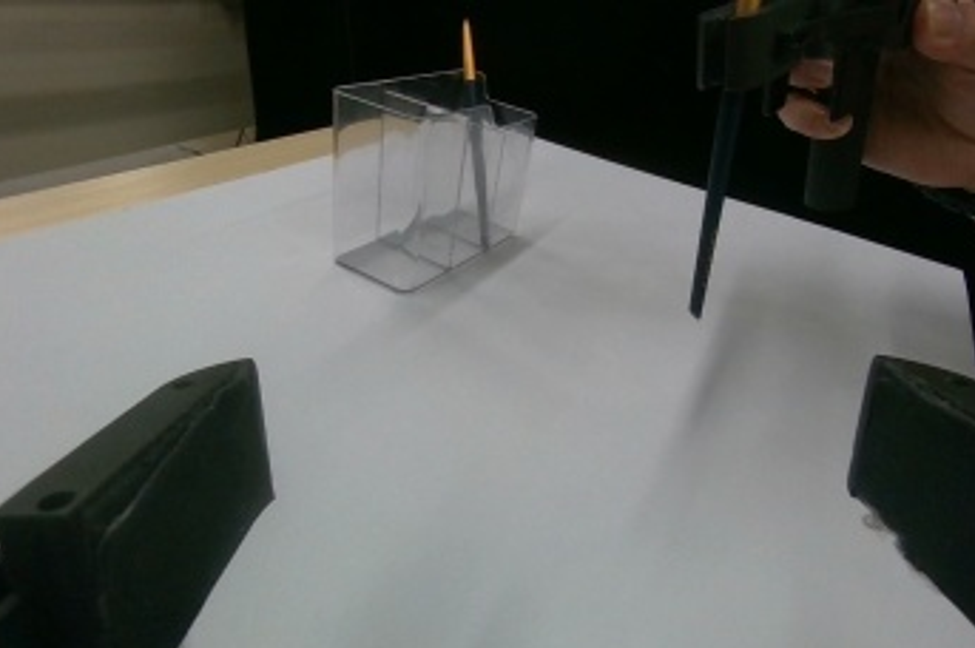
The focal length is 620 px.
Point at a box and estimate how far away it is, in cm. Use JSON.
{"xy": [436, 177], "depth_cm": 32.6}
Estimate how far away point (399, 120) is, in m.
0.303
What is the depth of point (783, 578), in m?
0.228
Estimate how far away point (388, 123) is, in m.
0.306
